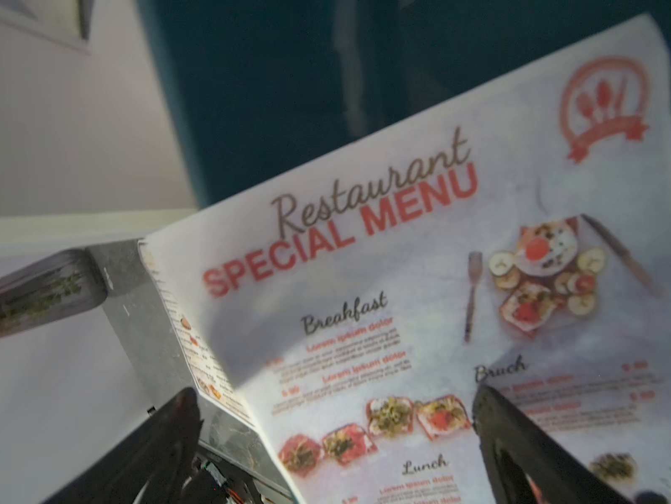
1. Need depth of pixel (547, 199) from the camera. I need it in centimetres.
8.0 centimetres.
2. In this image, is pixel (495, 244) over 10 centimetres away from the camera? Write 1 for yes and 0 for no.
0
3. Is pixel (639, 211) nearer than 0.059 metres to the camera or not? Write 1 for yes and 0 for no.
0
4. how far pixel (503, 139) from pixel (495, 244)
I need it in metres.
0.028 metres.
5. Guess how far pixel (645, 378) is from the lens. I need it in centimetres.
9.1 centimetres.
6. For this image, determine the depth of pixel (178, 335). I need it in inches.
13.5 inches.
